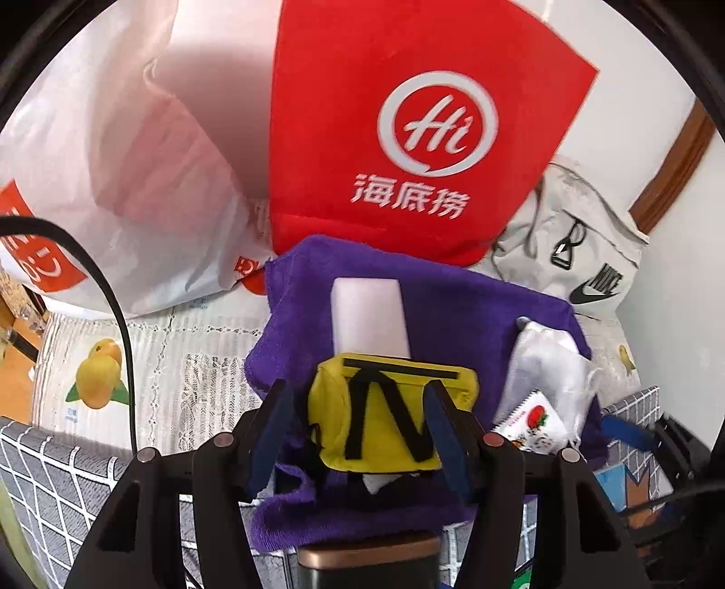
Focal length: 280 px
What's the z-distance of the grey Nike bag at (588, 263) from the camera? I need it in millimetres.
254mm.

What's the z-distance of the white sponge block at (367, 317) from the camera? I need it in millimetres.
195mm.

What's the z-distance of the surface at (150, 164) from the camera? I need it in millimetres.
101mm.

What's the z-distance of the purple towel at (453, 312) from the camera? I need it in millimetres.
262mm.

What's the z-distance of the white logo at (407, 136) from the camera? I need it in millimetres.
160mm.

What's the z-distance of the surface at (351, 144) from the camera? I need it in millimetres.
165mm.

